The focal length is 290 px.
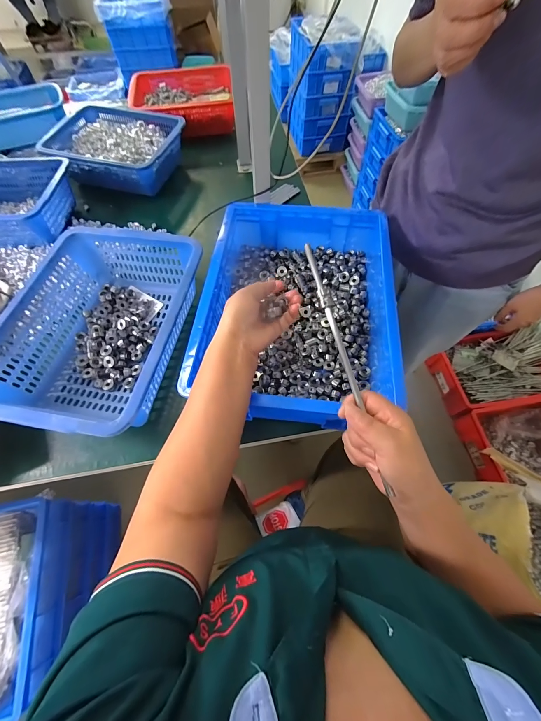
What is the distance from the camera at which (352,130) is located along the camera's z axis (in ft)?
5.924

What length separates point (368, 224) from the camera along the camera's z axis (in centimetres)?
56.0

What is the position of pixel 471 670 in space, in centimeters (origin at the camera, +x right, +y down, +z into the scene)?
(11.0, 17.0, 15.9)

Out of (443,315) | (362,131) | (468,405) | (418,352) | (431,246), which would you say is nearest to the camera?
(431,246)

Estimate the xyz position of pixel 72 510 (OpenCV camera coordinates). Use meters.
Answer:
(-0.570, 0.433, 0.834)

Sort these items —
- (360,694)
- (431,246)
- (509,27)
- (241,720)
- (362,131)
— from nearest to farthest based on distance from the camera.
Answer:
(241,720) < (360,694) < (509,27) < (431,246) < (362,131)

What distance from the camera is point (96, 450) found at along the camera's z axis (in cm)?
46.8

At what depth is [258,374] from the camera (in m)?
0.498

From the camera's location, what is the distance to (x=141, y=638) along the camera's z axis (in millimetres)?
187

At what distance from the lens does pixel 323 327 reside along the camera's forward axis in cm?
52.3

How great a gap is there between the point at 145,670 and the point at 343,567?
0.165m

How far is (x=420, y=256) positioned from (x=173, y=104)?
850 mm

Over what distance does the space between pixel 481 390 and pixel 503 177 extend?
0.969 metres

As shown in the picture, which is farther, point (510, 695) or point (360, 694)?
point (360, 694)

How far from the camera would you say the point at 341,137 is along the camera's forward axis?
6.316ft

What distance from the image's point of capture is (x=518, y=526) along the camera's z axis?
0.571 m

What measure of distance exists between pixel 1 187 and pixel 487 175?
108.8 cm

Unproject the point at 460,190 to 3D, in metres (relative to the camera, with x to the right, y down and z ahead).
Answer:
(0.299, -0.267, 0.454)

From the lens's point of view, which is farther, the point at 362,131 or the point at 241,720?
the point at 362,131

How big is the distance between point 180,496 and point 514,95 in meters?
0.619

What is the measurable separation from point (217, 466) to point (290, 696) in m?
0.199

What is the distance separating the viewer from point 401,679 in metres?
0.172

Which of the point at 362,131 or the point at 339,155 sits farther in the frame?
the point at 339,155
